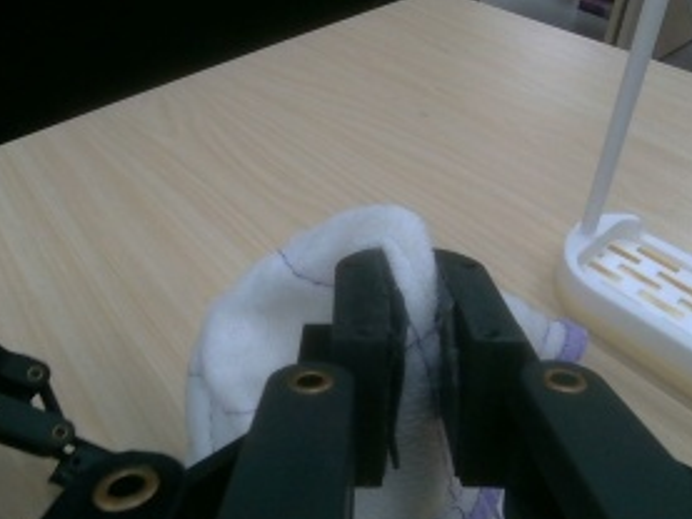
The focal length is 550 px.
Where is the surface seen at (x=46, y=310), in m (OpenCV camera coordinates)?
(-0.158, 0.027, 0.287)

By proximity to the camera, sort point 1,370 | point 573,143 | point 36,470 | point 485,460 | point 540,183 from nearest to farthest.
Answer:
point 485,460
point 1,370
point 36,470
point 540,183
point 573,143

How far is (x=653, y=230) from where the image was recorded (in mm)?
305

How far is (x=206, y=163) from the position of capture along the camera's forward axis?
37.6 cm

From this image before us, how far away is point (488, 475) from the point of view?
0.08 meters

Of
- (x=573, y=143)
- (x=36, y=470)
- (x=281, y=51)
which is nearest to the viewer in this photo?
(x=36, y=470)

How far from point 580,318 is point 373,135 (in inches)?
7.80

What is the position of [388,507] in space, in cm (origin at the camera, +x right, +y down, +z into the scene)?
(0.7, 4.3, 9.3)

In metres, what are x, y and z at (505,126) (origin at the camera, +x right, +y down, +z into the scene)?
(0.115, -0.097, 0.389)

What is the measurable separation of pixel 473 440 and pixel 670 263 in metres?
0.24

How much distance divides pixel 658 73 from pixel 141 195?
1.350ft

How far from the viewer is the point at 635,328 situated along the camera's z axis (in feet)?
0.78

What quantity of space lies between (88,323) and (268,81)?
26.4cm

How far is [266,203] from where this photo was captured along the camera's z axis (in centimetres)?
34.2

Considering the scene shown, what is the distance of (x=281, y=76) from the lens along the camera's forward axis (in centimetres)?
46.3

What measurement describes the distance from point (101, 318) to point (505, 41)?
412 mm

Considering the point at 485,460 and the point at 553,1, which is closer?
the point at 485,460

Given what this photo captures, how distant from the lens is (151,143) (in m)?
0.40

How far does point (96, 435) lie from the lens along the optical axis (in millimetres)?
235

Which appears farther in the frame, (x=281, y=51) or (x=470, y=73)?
(x=281, y=51)

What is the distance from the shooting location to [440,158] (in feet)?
1.20

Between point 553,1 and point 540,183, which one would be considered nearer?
point 540,183

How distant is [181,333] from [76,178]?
0.17 metres
